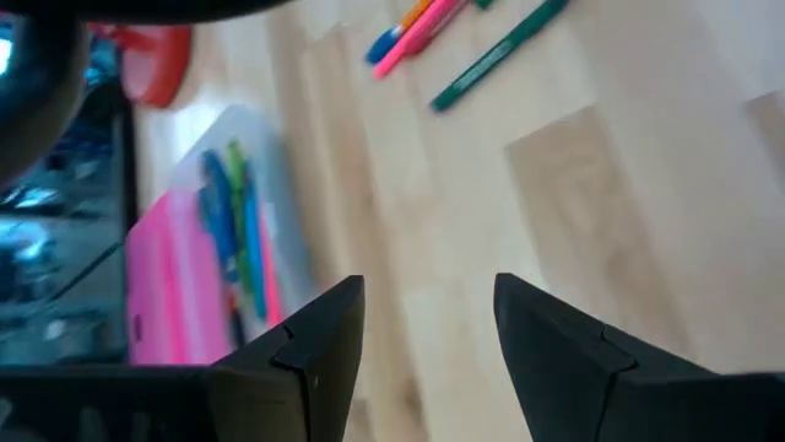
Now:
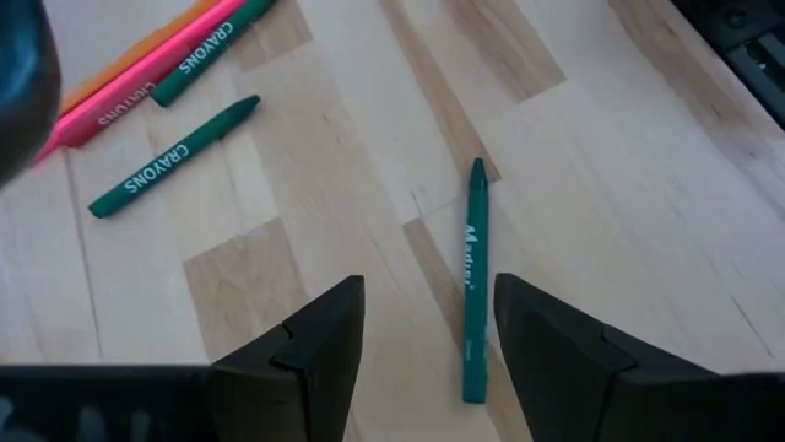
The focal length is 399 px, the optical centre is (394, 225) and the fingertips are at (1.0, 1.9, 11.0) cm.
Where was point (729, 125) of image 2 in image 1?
out of view
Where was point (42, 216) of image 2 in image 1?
[395, 114]
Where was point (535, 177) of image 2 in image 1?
out of view
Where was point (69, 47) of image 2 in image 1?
out of view
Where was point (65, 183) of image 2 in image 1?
[409, 87]
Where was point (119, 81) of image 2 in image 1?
out of view
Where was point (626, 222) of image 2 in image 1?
out of view
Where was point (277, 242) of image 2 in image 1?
[592, 130]
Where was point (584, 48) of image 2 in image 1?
out of view
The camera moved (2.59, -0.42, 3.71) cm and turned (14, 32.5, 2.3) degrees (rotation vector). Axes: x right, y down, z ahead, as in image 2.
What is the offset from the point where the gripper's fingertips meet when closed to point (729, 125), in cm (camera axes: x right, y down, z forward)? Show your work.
Match in image 1: out of view, so can't triangulate
Estimated depth ≈ 14.8 cm
Right of the camera ≈ 12.6 cm
Down from the camera ≈ -3.7 cm
From the fingertips = (right, down, depth) − fingertips = (12.6, -3.7, 14.8) − (1.0, 1.9, 11.0) = (11.6, -5.6, 3.8) cm
Is that point where the fingertips would close? no
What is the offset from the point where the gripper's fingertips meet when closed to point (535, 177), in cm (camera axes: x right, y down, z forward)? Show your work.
Match in image 1: out of view, so can't triangulate
Estimated depth ≈ 15.4 cm
Right of the camera = (x − centre x) × depth / focal length = (535 − 394) × 15.4 / 399 = 5.4 cm
Down from the camera = (y − centre y) × depth / focal length = (177 − 225) × 15.4 / 399 = -1.9 cm
From the fingertips = (right, down, depth) − fingertips = (5.4, -1.9, 15.4) − (1.0, 1.9, 11.0) = (4.4, -3.8, 4.4) cm
Is that point where the fingertips would close? no
